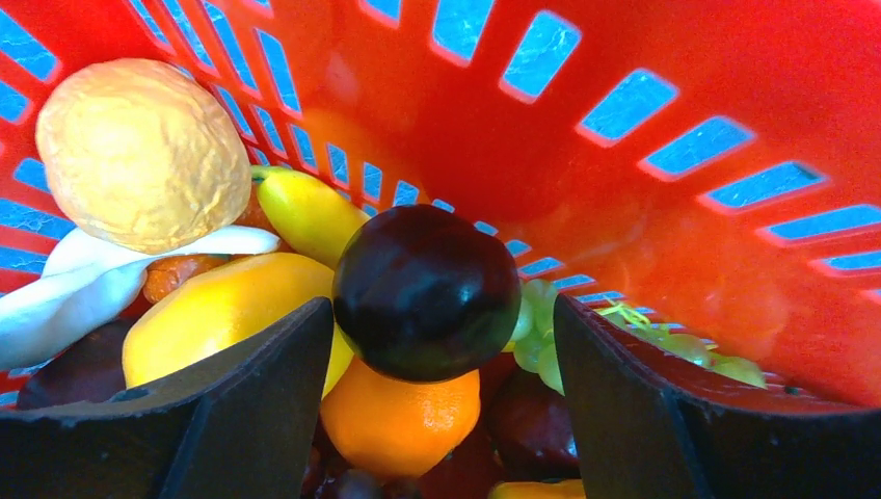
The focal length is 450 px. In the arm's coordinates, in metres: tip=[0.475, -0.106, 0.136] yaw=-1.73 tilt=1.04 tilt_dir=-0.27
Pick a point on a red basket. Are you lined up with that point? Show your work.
Red basket: pixel (393, 111)
Spot straight below the gripper: (441, 307)
Error right in the image ≈ -0.018 m
Error up in the image ≈ 0.051 m
Image right, in the arm's axes = (cos(yaw), sin(yaw)) = (cos(-1.73), sin(-1.73)) = (-0.159, -0.987)
Image up, in the arm's axes = (-sin(yaw), cos(yaw)) = (0.987, -0.159)
Move = error right × image right + error up × image up = -0.018 × (-0.159, -0.987) + 0.051 × (0.987, -0.159) = (0.053, 0.010) m
Target = tip + move = (0.475, -0.106) + (0.053, 0.010) = (0.528, -0.096) m
Length of the move = √(0.053² + 0.010²) = 0.054 m
Lined up (within 0.02 m)? 0.054 ≥ 0.02, so no
